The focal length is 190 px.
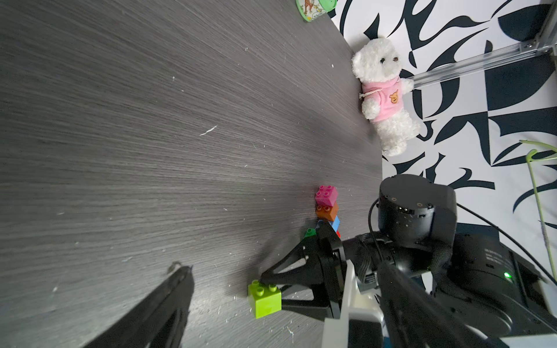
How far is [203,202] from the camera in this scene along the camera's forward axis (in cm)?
20.6

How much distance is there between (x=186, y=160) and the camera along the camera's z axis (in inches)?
7.67

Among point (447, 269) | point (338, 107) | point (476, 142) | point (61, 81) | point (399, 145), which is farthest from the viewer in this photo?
point (476, 142)

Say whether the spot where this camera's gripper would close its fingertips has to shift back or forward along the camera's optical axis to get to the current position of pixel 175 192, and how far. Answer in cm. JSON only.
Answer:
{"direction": "forward", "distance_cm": 9.1}

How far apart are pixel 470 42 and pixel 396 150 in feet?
1.23

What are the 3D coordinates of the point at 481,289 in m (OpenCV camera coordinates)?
(0.187, 0.109, 0.184)

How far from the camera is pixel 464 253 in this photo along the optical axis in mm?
204

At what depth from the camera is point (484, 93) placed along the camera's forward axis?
608 mm

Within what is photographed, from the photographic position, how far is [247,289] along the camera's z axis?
0.24 metres

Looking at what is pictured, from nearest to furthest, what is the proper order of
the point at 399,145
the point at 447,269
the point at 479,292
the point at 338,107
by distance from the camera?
1. the point at 479,292
2. the point at 447,269
3. the point at 338,107
4. the point at 399,145

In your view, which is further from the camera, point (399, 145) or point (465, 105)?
point (465, 105)

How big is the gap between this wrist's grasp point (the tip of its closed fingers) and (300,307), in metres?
0.16

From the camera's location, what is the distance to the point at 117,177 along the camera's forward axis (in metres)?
0.15

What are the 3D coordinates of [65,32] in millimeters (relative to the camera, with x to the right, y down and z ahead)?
(-154, -89, 137)

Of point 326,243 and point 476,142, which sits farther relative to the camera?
point 476,142

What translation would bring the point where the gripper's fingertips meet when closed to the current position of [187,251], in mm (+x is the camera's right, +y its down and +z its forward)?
(-94, 27, 96)

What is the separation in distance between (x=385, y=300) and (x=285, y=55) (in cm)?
33.4

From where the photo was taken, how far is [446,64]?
26.06 inches

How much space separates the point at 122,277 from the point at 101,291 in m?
0.01

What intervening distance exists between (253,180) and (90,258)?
0.533ft

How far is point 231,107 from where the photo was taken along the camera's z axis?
0.782 feet

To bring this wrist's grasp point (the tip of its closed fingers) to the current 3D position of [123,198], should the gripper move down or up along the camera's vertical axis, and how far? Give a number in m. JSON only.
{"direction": "up", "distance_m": 0.027}

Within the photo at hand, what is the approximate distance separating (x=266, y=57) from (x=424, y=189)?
0.26 m

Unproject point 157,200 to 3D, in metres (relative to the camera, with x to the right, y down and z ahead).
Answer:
(-0.113, 0.028, 0.174)

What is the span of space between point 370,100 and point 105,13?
546mm

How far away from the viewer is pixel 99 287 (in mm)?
143

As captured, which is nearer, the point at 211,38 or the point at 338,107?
the point at 211,38
